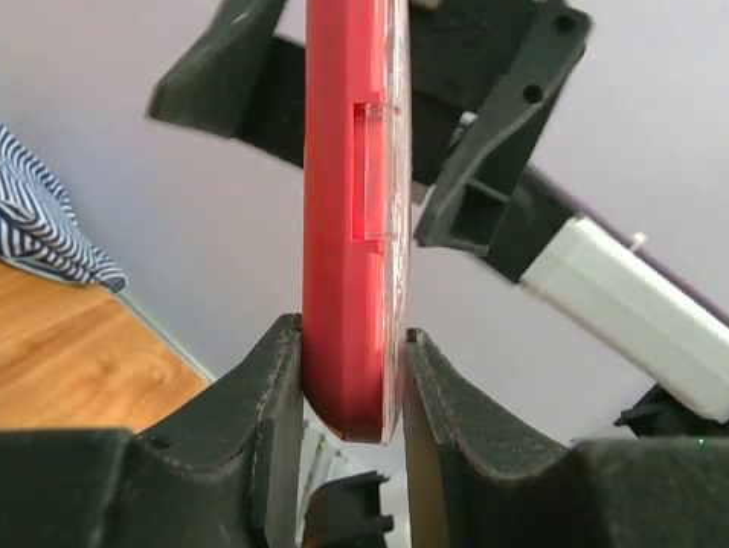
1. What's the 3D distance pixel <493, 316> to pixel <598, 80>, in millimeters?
294 mm
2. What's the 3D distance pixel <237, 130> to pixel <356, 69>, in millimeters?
142 mm
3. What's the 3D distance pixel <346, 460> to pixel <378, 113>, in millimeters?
728 mm
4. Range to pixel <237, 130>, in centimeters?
25.4 cm
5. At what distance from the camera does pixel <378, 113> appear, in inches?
4.9 in
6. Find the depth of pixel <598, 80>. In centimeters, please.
64.9 cm
